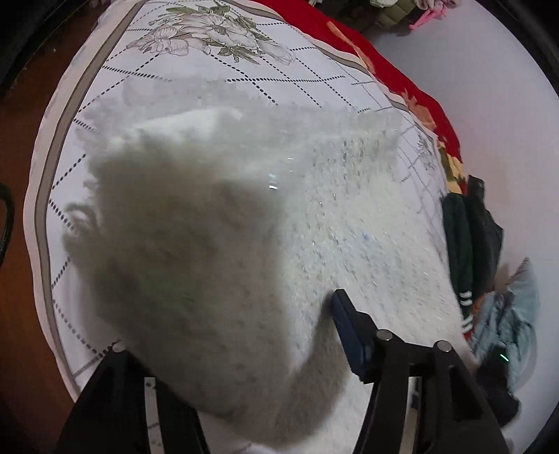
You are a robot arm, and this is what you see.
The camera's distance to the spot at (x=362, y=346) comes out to 0.075 meters.
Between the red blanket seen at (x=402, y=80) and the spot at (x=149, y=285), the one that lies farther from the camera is the red blanket seen at (x=402, y=80).
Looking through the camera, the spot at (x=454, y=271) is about 0.361 meters away.
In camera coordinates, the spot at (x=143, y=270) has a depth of 0.078 meters.
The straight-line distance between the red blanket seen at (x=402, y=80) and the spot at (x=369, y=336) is 0.745 meters.
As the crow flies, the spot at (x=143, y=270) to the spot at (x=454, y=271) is 0.538 meters.
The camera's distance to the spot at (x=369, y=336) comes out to 0.081 meters.
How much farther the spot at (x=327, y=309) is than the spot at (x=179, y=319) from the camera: 0.045 meters.
